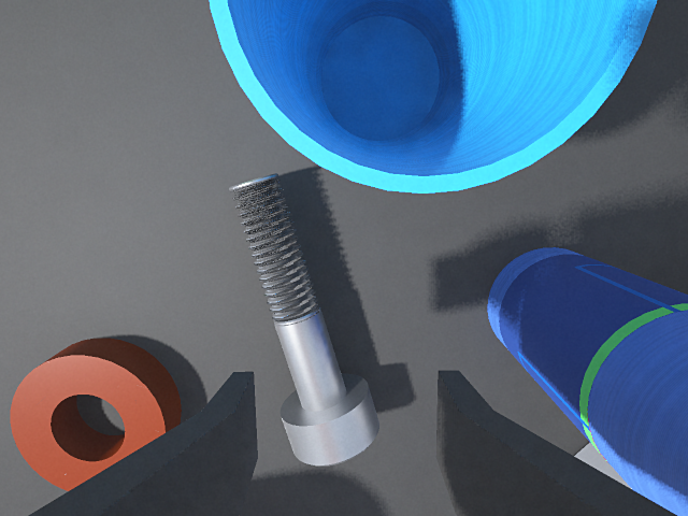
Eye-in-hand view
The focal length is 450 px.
| the roll of tape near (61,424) distance from lens | 19.8 cm |
| lens-to-bottle distance | 9.7 cm |
| lateral and vertical end effector move to the bottle | 6.7 cm to the right; 1.3 cm up |
